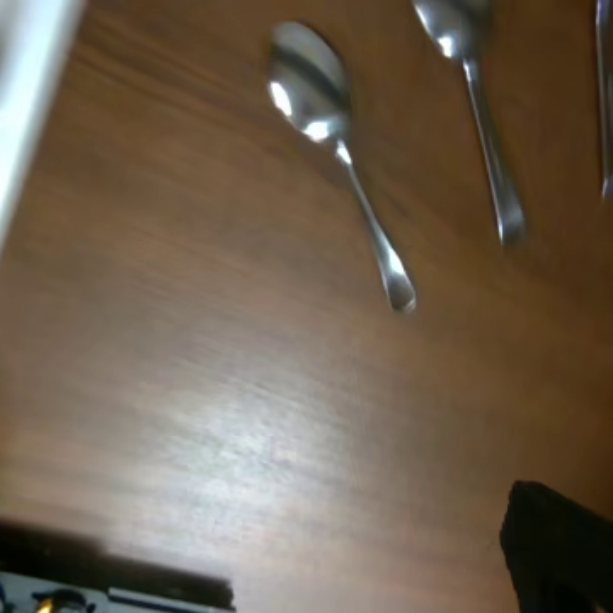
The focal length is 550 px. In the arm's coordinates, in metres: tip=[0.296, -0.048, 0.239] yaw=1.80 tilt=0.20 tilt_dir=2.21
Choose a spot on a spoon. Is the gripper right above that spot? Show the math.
Spoon: pixel (307, 75)
Where the gripper would land: (163, 219)
Offset right in the picture ≈ 0.083 m
Offset up in the picture ≈ 0.080 m
Picture right, in the arm's axes = (cos(yaw), sin(yaw)) = (cos(1.80), sin(1.80)) = (-0.227, 0.974)
Picture up, in the arm's axes = (-sin(yaw), cos(yaw)) = (-0.974, -0.227)
Move = offset right * picture right + offset up * picture up = 0.083 * (-0.227, 0.974) + 0.080 * (-0.974, -0.227) = (-0.097, 0.063) m
Target = tip + move = (0.296, -0.048) + (-0.097, 0.063) = (0.199, 0.015) m
Distance to move = sqrt((-0.097)^2 + 0.063^2) = 0.116 m
Lined up (within 0.02 m)? 0.116 >= 0.02, so no
